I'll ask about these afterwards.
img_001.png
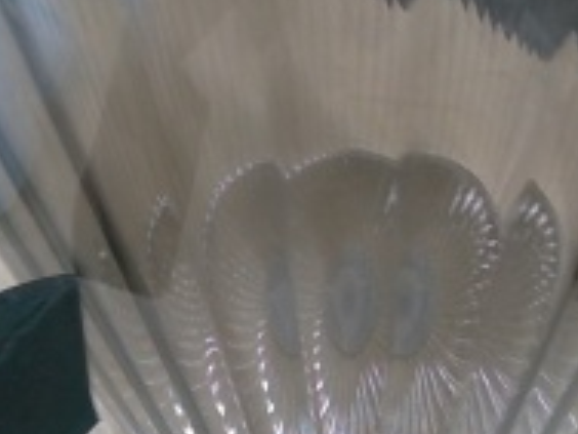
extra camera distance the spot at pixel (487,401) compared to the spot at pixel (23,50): 0.032 metres.
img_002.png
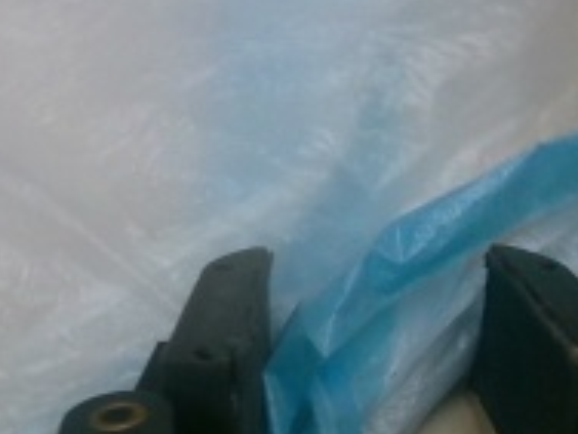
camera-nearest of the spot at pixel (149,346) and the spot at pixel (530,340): The spot at pixel (530,340).
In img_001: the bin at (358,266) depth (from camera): 0.080 metres.
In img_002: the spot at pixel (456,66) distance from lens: 0.151 metres.
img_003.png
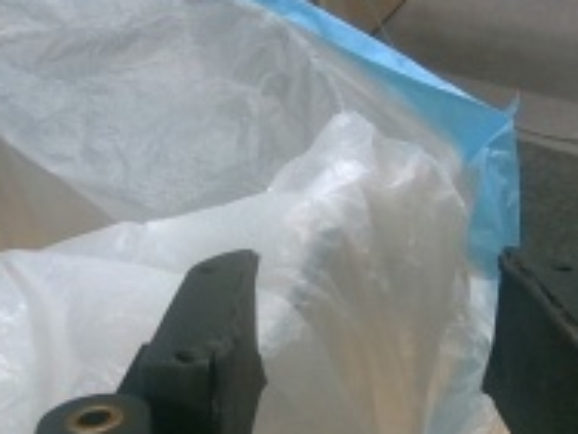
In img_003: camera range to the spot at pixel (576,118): 1.582 metres.
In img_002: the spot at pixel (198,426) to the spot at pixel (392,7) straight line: 0.122 metres.
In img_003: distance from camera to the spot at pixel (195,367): 0.072 metres.
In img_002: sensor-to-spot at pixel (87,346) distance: 0.114 metres.
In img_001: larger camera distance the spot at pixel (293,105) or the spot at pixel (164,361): The spot at pixel (164,361).
